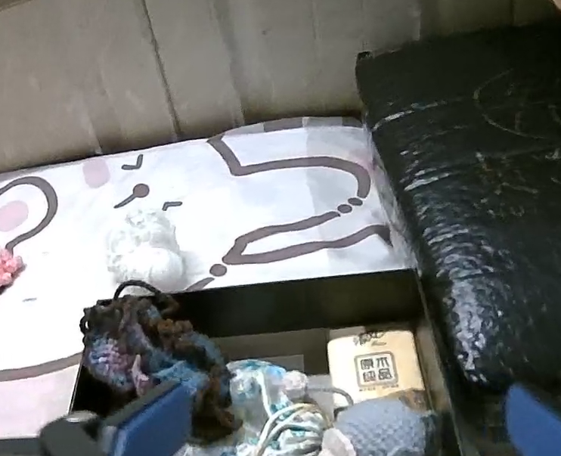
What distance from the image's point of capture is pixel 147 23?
1.662 ft

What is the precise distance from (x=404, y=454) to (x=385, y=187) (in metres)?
0.224

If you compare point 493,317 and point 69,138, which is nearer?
point 493,317

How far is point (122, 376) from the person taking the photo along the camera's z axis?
0.293 m

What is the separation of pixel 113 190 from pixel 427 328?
1.176ft

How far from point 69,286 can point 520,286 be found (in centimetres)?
35.4

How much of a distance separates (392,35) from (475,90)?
0.445 feet

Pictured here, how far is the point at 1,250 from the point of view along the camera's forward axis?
0.474m

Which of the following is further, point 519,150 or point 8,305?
point 8,305

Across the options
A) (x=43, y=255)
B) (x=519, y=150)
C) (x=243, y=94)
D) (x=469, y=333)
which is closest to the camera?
(x=469, y=333)

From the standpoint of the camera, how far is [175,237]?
17.33 inches

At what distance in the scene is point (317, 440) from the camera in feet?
0.929

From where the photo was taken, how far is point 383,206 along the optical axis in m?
0.457

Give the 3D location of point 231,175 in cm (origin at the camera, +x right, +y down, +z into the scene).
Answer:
(-4.6, -4.9, 52.5)

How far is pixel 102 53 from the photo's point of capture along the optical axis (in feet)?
1.716

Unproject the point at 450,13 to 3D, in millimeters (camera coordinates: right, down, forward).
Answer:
(160, -211, 501)

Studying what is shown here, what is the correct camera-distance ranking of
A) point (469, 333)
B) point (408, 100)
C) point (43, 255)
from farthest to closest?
point (43, 255) > point (408, 100) > point (469, 333)

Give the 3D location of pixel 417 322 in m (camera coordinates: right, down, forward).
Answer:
(0.082, 0.057, 0.329)

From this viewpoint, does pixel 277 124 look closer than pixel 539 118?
No

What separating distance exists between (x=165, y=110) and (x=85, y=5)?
0.141m

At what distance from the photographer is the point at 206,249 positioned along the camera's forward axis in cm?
46.0

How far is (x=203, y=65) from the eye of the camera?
21.27 inches

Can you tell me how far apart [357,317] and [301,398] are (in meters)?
0.068
